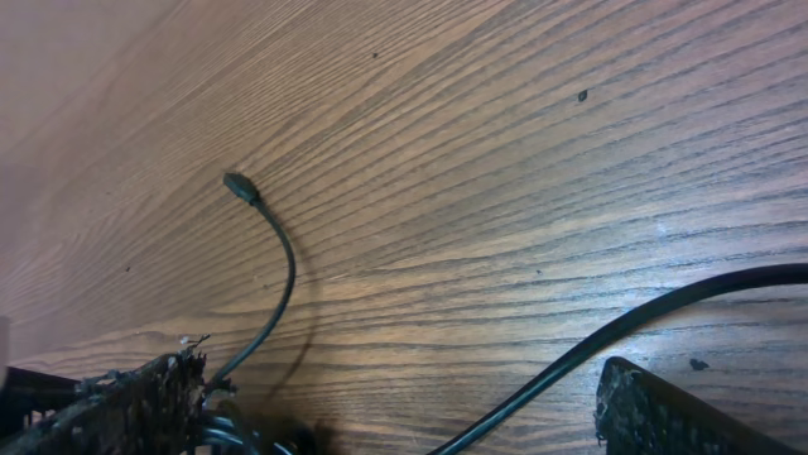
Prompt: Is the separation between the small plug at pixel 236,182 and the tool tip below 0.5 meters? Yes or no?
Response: Yes.

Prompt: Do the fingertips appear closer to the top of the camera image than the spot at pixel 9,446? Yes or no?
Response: Yes.

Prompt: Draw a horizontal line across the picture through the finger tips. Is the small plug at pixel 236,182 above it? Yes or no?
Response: Yes.

